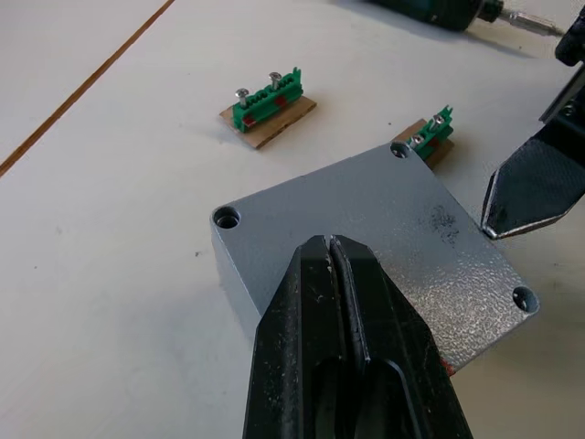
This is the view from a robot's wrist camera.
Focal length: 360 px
Is the camera more than 0.1 metres away from the point at (186,95)?

Yep

Work out how far the point at (40,398) is from the point at (186,95). No need to be exact.

About 0.16 metres

What's the camera's distance to the point at (40,398)? No need to be exact.

About 0.12 metres

